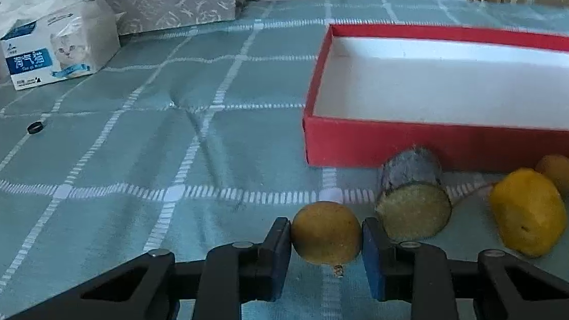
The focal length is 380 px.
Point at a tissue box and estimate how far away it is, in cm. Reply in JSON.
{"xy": [70, 43], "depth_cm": 35.0}
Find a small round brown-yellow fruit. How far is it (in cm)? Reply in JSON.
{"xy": [325, 232], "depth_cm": 14.1}
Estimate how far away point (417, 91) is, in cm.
30.7
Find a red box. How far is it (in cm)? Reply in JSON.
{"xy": [489, 98], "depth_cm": 29.6}
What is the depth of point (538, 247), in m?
0.156
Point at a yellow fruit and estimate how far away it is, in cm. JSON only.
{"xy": [526, 204], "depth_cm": 16.2}
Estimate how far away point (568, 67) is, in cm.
35.1
